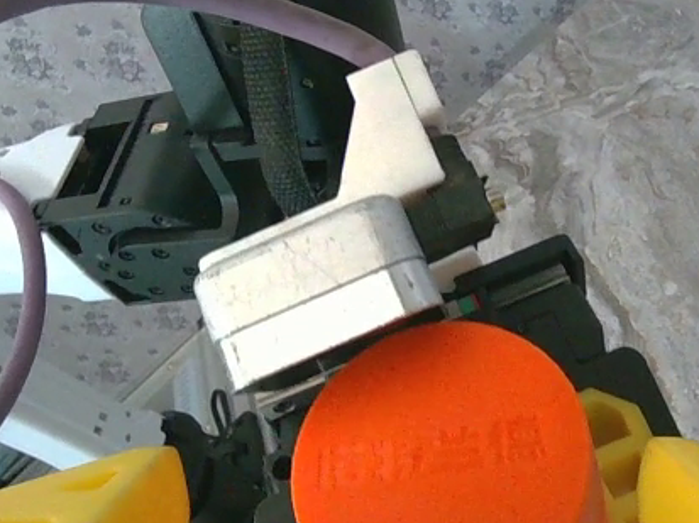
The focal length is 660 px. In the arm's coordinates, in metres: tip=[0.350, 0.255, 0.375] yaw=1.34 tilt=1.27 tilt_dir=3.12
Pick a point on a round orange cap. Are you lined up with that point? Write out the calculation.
Round orange cap: pixel (445, 467)
Spot straight below the gripper: (444, 493)
Offset right in the image ≈ 0.000 m
Offset up in the image ≈ 0.004 m
Image right, in the arm's axes = (cos(yaw), sin(yaw)) = (cos(1.34), sin(1.34)) = (0.229, 0.973)
Image up, in the arm's axes = (-sin(yaw), cos(yaw)) = (-0.973, 0.229)
Move = offset right · image right + offset up · image up = 0.000 · (0.229, 0.973) + 0.004 · (-0.973, 0.229) = (-0.004, 0.001) m
New position = tip + move = (0.350, 0.255) + (-0.004, 0.001) = (0.346, 0.256) m
Length of the move = √((-0.004)² + 0.001²) = 0.004 m
Lined up (within 0.02 m)? 0.004 < 0.02, so yes
